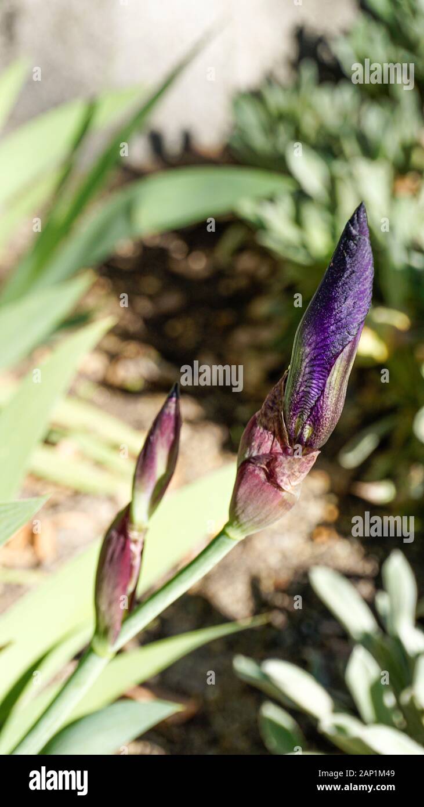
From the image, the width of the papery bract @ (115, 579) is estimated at 1.2 cm.
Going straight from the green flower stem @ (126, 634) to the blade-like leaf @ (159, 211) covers 36.9 cm.
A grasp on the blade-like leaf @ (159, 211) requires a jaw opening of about 3.2 cm.
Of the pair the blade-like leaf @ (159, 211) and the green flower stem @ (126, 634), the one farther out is the blade-like leaf.
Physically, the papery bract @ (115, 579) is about 4.2 cm in length.
